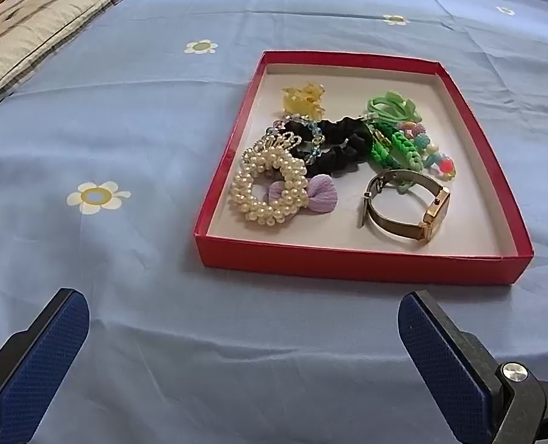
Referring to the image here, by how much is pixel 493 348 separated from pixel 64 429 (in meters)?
0.245

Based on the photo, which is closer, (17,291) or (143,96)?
(17,291)

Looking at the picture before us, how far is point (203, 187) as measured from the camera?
279mm

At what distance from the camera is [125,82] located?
40.7cm

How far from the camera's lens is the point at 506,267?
19.3cm

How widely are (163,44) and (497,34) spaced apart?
55.2cm

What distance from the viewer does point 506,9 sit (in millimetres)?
598

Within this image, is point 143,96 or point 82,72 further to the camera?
point 82,72

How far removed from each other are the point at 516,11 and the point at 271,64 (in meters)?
0.638

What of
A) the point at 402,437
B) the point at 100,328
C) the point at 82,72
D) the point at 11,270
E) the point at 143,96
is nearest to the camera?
the point at 402,437

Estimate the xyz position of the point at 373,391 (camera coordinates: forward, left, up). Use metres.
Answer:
(0.174, -0.052, -0.088)

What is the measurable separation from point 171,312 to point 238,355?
1.83 inches

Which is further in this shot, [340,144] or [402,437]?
[340,144]

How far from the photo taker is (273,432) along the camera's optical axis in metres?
0.165

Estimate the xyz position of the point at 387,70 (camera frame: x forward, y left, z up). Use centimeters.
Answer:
(39.4, -13.5, 17.2)

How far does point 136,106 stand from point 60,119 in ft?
0.312

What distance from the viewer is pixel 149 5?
0.612 m

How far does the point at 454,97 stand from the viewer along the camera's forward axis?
339mm

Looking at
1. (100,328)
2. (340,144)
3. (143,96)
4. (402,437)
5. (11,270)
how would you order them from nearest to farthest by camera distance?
1. (402,437)
2. (100,328)
3. (11,270)
4. (340,144)
5. (143,96)

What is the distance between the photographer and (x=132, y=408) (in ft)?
0.558

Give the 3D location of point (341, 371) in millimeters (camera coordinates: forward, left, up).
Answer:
(181, -36, -78)

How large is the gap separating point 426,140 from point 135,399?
0.283 meters

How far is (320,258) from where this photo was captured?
20.5 centimetres
